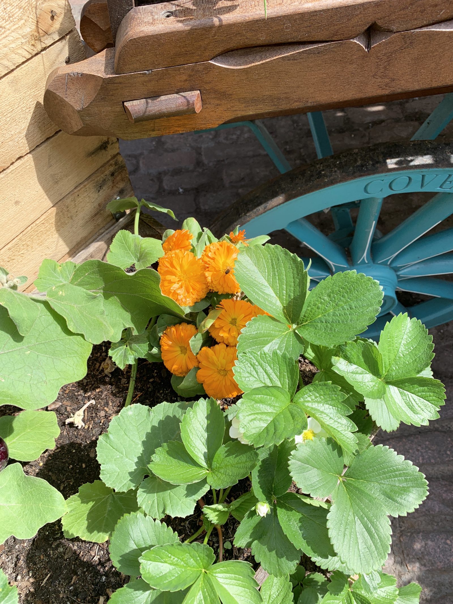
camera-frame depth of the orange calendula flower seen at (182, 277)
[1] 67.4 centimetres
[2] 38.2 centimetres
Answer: 1
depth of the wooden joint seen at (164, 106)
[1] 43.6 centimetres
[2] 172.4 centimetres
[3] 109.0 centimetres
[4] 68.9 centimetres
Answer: 4
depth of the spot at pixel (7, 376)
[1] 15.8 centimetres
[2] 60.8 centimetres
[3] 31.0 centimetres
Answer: 2
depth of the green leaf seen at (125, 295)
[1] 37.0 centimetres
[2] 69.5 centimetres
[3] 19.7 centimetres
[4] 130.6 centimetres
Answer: 2
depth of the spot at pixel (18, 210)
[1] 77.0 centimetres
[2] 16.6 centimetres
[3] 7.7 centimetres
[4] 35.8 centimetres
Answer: 1
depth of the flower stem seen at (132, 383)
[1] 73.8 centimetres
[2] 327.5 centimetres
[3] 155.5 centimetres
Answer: 1
